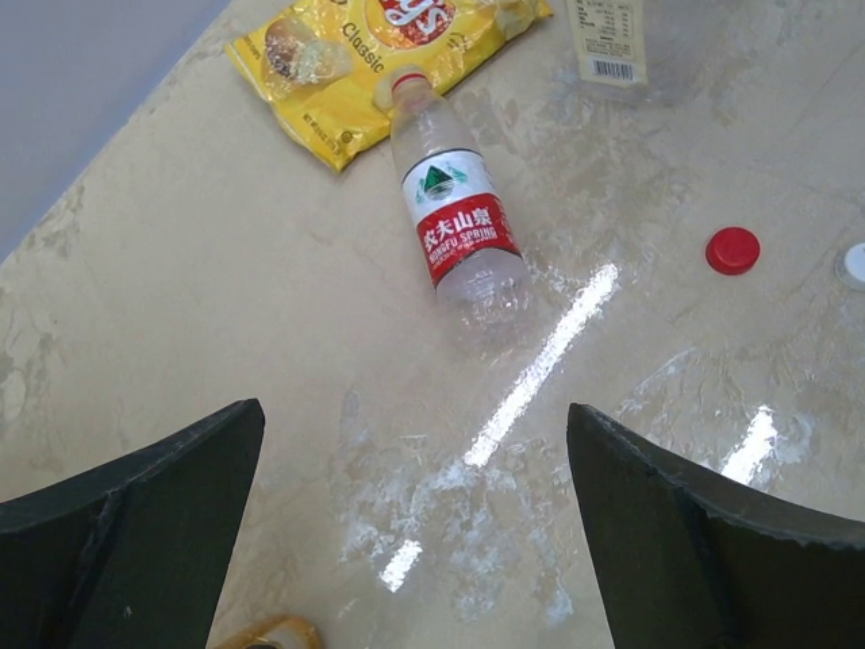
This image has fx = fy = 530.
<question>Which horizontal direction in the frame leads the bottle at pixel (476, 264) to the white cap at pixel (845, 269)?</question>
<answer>right</answer>
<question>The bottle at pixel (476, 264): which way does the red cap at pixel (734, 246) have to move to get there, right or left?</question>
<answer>left</answer>
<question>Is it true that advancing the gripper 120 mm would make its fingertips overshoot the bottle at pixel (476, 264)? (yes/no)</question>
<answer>no</answer>
